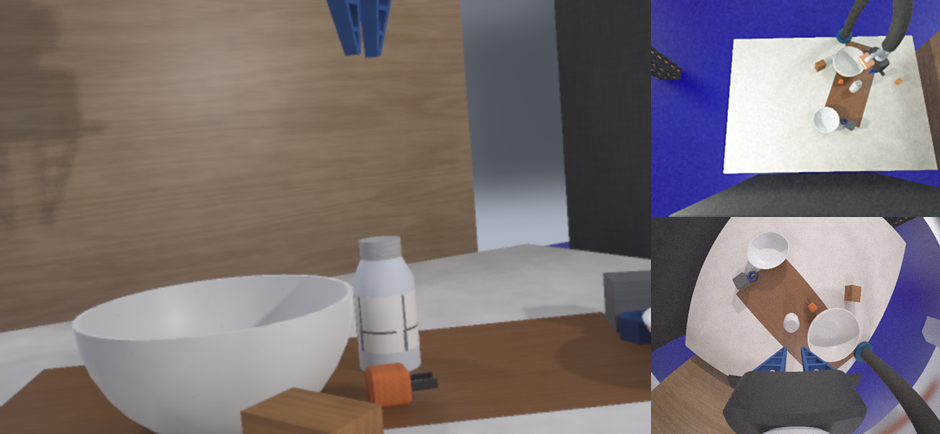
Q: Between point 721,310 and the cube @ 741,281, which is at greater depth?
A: Point 721,310
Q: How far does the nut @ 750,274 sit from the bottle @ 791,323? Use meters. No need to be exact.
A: 0.21 metres
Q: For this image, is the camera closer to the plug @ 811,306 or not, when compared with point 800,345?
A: Yes
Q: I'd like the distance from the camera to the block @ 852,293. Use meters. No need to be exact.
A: 0.31 metres
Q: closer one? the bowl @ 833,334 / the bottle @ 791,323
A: The bottle
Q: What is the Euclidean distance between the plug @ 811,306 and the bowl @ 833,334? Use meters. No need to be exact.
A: 0.13 metres
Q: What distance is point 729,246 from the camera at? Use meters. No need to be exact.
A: 0.30 metres
